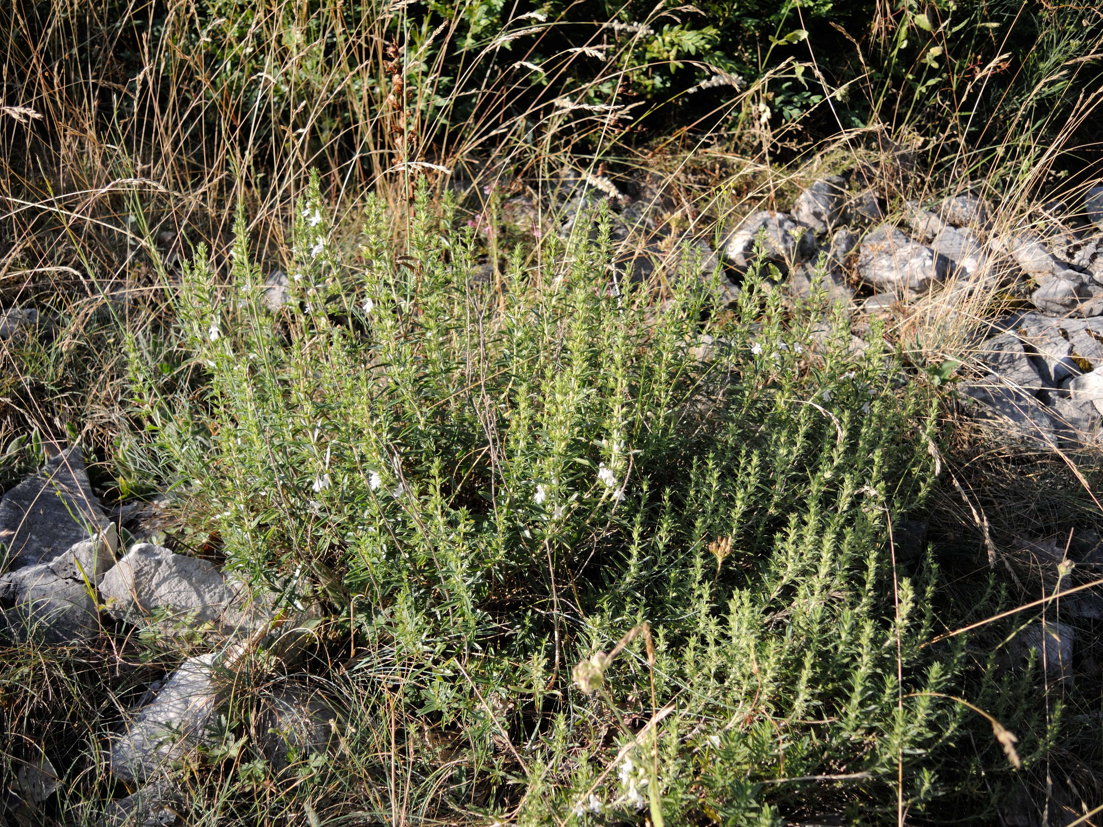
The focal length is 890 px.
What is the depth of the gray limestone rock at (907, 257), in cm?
177.0
